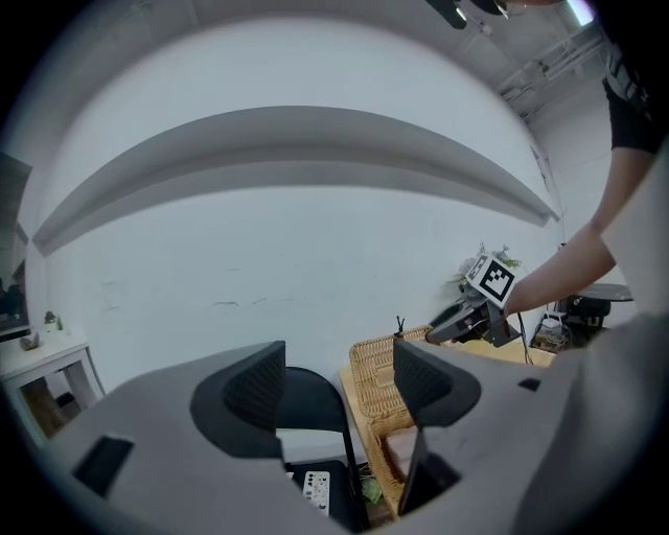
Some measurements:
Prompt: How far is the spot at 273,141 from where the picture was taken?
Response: Approximately 42.0 cm.

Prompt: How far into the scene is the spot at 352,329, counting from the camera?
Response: About 46.9 cm.

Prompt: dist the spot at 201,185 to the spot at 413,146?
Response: Around 75.6 cm.

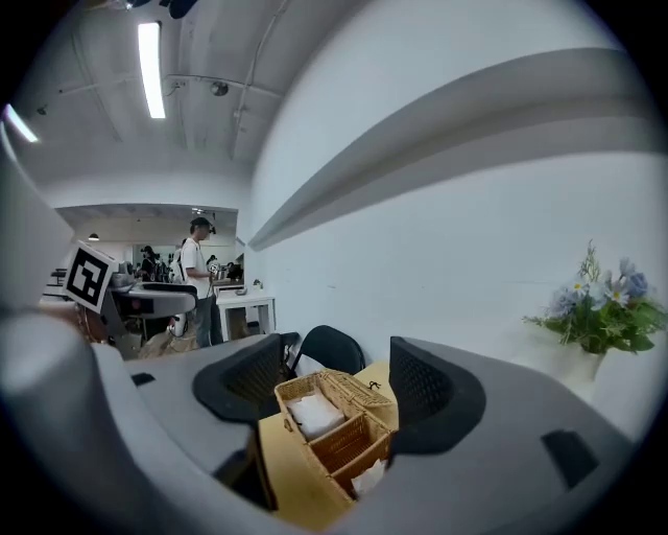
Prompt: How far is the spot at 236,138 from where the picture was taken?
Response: Approximately 193.9 cm.

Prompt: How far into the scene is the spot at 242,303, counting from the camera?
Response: About 143.9 cm.

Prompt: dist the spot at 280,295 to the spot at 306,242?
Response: Around 72.3 cm.

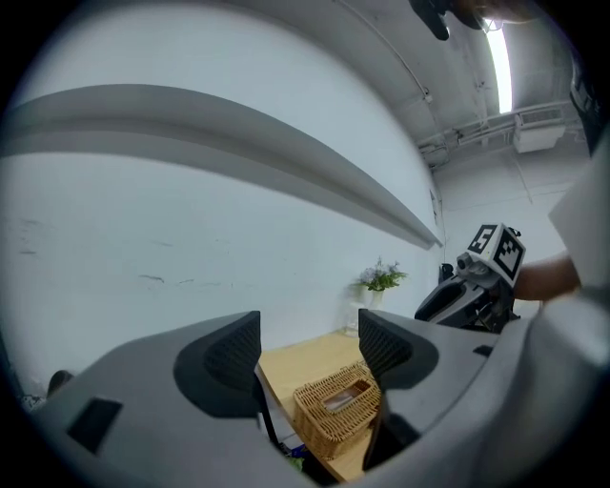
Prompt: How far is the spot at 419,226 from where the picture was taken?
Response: Approximately 121.1 cm.

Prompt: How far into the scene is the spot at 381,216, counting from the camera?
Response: About 97.0 cm.

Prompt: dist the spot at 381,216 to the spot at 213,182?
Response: Around 101.7 cm.

